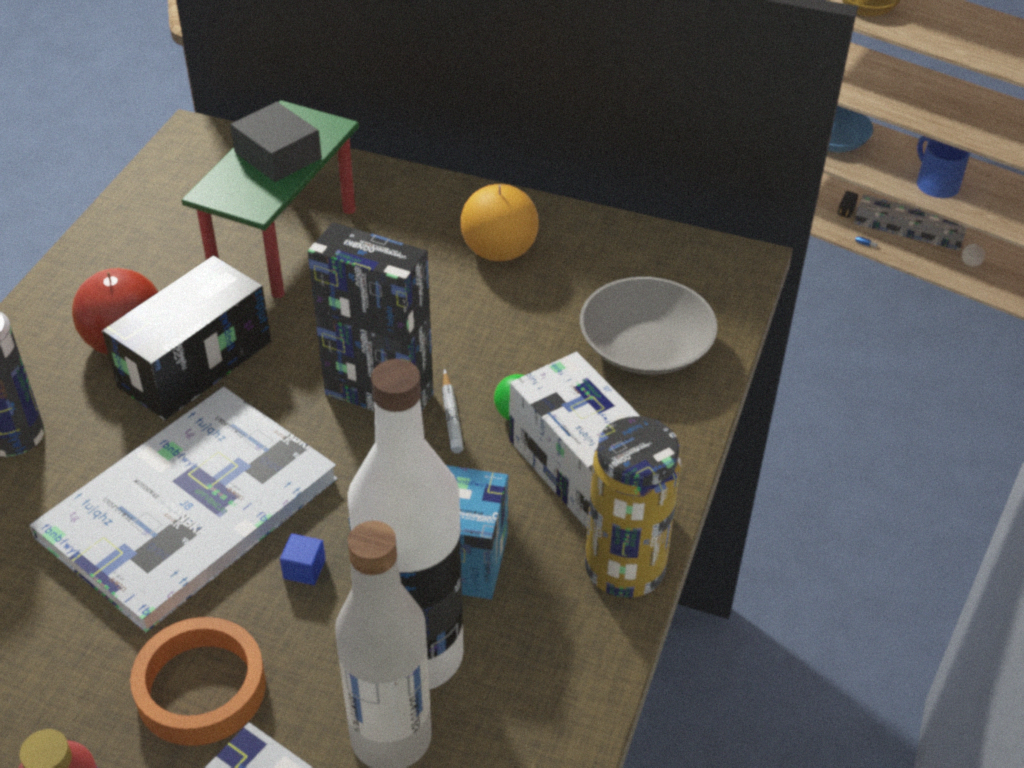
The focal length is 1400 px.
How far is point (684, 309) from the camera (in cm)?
133.8
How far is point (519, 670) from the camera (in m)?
1.071
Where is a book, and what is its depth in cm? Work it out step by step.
Location: (183, 506)
Edge pixels: (85, 580), (278, 425)
Apparent size = sqrt((278 - 85)**2 + (580 - 425)**2) = 248 px
Physical size ~ 21.2 cm
Distance = focal length * physical size / apparent size = 1400 * 21.2 / 248 = 119.7 cm
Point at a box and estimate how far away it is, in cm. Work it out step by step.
Location: (369, 310)
Edge pixels: (316, 319), (429, 314)
Apparent size = sqrt((429 - 316)**2 + (319 - 314)**2) = 113 px
Physical size ~ 9.9 cm
Distance = focal length * physical size / apparent size = 1400 * 9.9 / 113 = 122.7 cm
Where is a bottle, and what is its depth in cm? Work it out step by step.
Location: (383, 655)
Edge pixels: (338, 647), (425, 641)
Apparent size = sqrt((425 - 338)**2 + (647 - 641)**2) = 87 px
Physical size ~ 5.7 cm
Distance = focal length * physical size / apparent size = 1400 * 5.7 / 87 = 91.7 cm
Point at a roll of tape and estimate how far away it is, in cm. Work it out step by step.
Location: (212, 720)
Edge pixels: (135, 702), (261, 660)
Apparent size = sqrt((261 - 135)**2 + (702 - 660)**2) = 133 px
Physical size ~ 9.5 cm
Distance = focal length * physical size / apparent size = 1400 * 9.5 / 133 = 100.0 cm
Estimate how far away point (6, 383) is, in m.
1.159
